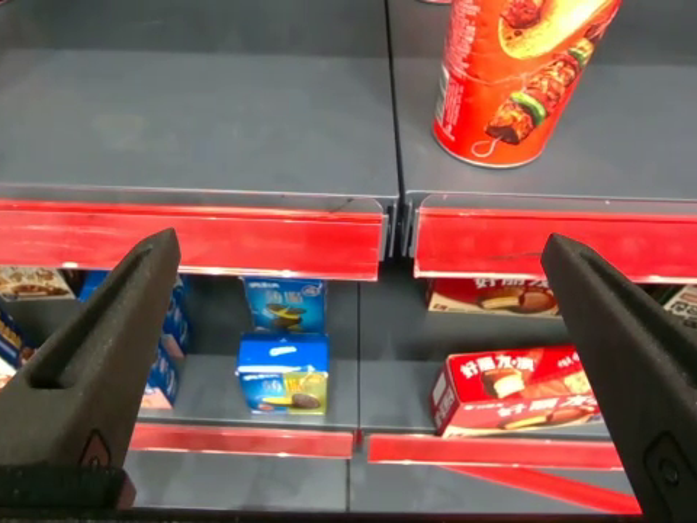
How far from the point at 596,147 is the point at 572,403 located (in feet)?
1.117

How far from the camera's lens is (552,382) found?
1.701ft

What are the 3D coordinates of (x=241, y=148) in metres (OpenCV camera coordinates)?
(-0.069, -0.072, 0.299)

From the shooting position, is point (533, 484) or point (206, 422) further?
point (533, 484)

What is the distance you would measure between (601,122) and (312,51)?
0.214 m

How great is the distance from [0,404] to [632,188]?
300 mm

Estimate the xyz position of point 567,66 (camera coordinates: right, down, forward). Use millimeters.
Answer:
(105, -95, 232)

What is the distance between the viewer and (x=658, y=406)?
0.272ft

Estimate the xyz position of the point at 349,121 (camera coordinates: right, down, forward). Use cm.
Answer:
(-0.1, -9.6, 32.3)

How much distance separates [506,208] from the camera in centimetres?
26.3

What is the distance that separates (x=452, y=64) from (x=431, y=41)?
14.5 cm

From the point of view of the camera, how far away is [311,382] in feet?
1.678

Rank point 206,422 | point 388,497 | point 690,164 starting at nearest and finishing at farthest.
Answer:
point 690,164
point 206,422
point 388,497

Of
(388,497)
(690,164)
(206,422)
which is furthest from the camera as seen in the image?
(388,497)

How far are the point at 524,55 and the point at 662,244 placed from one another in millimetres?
134

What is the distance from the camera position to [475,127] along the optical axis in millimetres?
261

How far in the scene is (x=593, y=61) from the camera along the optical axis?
34.6 centimetres

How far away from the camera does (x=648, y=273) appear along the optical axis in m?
0.277

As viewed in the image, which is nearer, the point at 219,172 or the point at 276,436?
the point at 219,172

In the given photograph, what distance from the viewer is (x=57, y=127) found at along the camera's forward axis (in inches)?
11.68

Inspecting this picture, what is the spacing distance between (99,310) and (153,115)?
10.25 inches

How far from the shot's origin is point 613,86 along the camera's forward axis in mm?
328

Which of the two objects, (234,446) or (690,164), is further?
(234,446)
